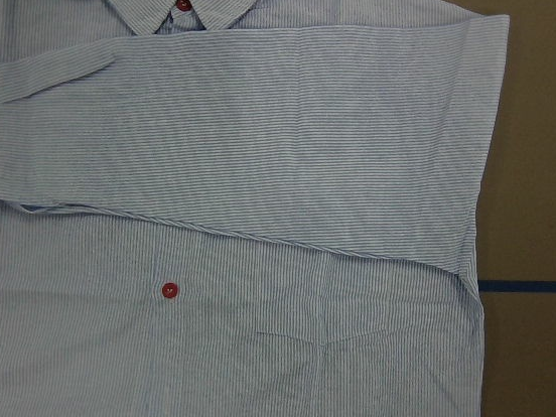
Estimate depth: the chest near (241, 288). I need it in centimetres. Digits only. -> 38.2
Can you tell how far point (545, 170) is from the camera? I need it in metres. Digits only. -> 0.403
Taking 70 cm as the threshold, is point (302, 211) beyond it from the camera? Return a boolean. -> False
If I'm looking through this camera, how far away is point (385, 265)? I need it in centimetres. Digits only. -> 39.0
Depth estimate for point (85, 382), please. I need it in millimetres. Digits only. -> 374
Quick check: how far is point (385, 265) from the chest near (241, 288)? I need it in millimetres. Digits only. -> 122
